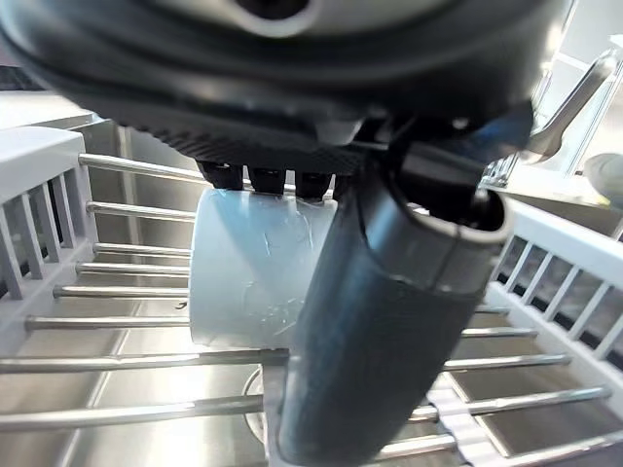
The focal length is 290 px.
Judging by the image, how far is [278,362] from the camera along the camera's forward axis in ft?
0.324

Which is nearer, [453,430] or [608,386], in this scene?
[453,430]

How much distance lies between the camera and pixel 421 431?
0.330ft

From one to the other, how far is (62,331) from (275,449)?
131 millimetres

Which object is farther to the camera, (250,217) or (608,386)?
(608,386)

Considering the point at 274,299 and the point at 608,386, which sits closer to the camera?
the point at 274,299

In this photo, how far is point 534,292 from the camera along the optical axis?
0.201 meters

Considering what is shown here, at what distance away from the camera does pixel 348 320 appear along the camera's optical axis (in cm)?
6.4

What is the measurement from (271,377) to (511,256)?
0.208 metres

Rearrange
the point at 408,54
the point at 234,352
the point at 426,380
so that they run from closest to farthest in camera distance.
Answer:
the point at 408,54, the point at 426,380, the point at 234,352

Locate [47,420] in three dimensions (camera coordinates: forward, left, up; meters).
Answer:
(0.079, 0.076, -0.048)

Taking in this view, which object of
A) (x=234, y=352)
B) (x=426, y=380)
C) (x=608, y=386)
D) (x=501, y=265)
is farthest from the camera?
(x=501, y=265)

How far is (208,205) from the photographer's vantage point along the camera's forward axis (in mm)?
104

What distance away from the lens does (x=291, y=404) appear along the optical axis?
0.084 m

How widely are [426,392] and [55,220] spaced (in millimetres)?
209

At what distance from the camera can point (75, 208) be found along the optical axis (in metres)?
0.177

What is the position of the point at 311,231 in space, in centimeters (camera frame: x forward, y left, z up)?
(10.2, 0.5, 0.5)

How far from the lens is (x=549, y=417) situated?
0.456ft

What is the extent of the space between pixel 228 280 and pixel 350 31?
77 millimetres

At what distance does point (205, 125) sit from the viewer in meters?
0.061

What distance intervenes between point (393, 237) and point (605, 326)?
0.196 meters

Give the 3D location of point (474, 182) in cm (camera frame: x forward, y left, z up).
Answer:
(6.4, -3.2, 1.4)

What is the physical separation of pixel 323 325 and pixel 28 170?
6.07 inches
